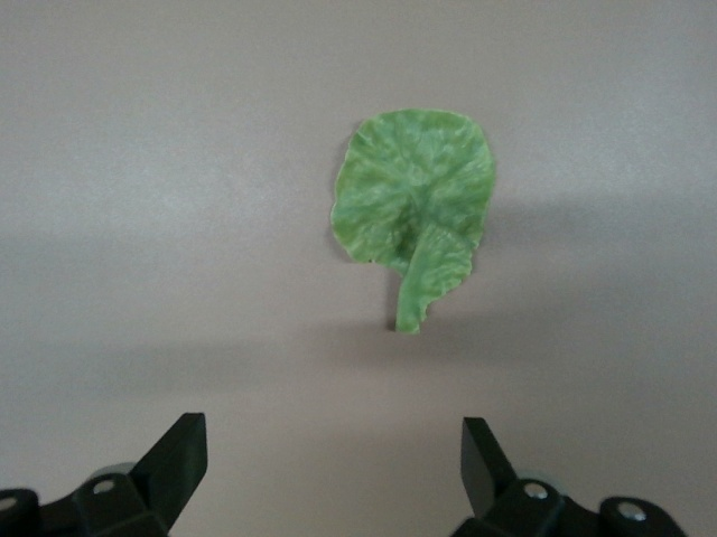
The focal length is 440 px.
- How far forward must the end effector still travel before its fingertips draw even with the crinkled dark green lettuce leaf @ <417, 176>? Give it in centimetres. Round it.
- The approach-axis offset between the TCP and the crinkled dark green lettuce leaf @ <417, 176> is 14 cm.
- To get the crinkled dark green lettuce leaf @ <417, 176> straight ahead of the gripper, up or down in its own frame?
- To aim directly at the crinkled dark green lettuce leaf @ <417, 176>, the end effector must shift, in its own frame, up.
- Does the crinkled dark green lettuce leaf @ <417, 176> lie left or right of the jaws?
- From the hand's current position, the crinkled dark green lettuce leaf @ <417, 176> is to the right.
